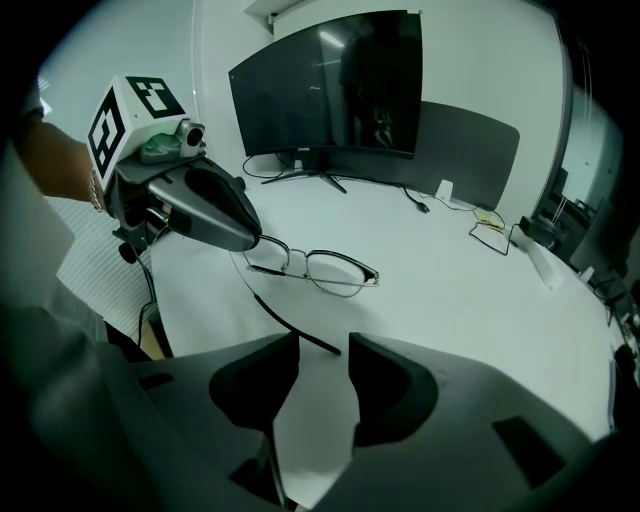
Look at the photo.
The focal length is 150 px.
Q1. How far off is the point at 317,214 from whoever took this picture (millimetres)? Answer in a sentence.
A1. The picture puts the point at 317,214 at a depth of 305 mm.

Q2. How far is the point at 334,384 from me, looking through this camera (millimetres)? Answer in a sentence.
A2. From the lens, the point at 334,384 is about 95 mm away.

Q3. What is the depth value of the point at 378,334 (millimetres)? Answer in a sentence.
A3. The z-distance from the camera to the point at 378,334 is 123 mm.

Q4. How far off is the point at 297,323 from whoever took this picture (millimetres)? Answer in a sentence.
A4. The depth of the point at 297,323 is 137 mm.

